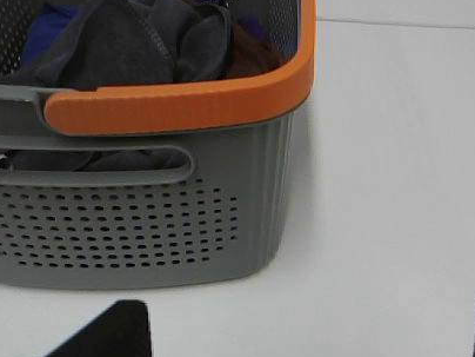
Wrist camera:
Q: Distance the end effector must still advance to come level with the basket @ (x=115, y=231)? A rough figure will do. Write numbers in words.
A: Twenty-four centimetres.
Q: Is the towel @ (x=131, y=35) beyond where the jaws end up after a 48 centimetres advance along their pointing direction? (yes/no)
A: No.
Q: Find the left/right offset of the towel @ (x=131, y=35) relative to the tips of the gripper. A rough figure will do. Write numbers in words.
A: Left by thirteen centimetres.
Q: what's the side-to-side gap from the fingers to the basket @ (x=115, y=231)
A rough figure will do. Write numbers in words.
A: Left by twelve centimetres.
Q: Where is the towel @ (x=131, y=35) vertically relative to where my hand is pointing, in the wrist camera image? A rough figure will do. Write numbers in words.
A: Up by two centimetres.
